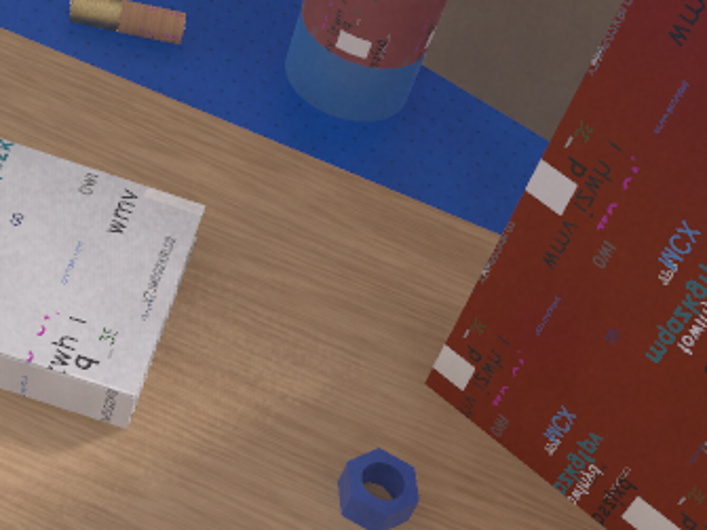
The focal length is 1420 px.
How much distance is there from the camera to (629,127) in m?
0.564

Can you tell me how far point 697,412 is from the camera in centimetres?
60.9

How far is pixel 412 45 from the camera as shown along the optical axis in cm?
79.8

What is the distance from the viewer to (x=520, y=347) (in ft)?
2.145

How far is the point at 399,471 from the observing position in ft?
2.110

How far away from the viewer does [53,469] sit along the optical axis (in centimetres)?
61.2

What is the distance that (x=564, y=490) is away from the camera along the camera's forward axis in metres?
0.680

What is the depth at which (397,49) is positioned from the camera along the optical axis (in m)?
0.794
